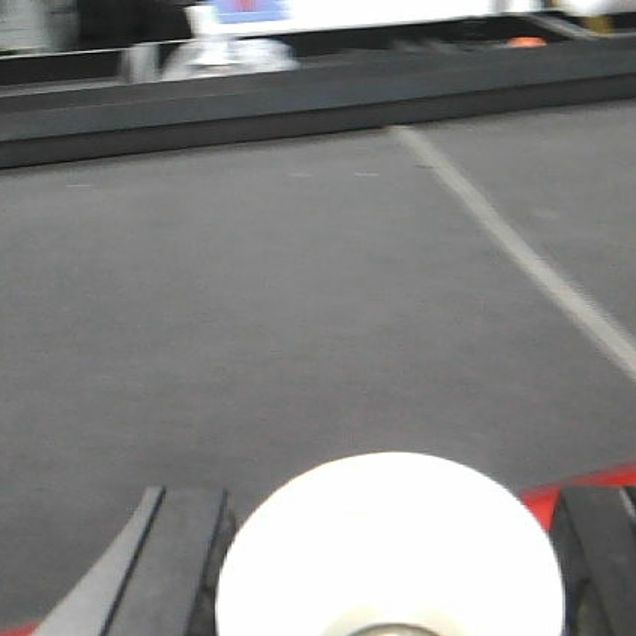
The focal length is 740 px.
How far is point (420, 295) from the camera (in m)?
0.740
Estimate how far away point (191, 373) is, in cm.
65.2
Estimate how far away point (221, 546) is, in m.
0.099
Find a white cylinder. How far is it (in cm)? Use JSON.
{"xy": [409, 540], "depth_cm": 11.4}
